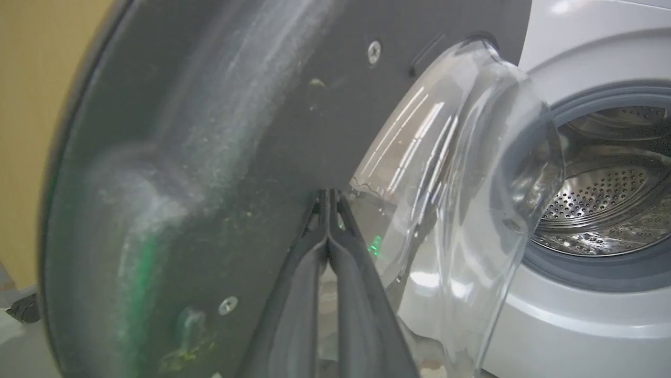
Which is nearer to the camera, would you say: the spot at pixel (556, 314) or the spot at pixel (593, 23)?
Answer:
the spot at pixel (593, 23)
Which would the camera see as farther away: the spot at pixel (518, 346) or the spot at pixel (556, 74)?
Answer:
the spot at pixel (518, 346)
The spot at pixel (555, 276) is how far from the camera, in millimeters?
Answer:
437mm
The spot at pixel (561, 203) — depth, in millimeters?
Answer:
675mm
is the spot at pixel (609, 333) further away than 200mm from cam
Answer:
yes
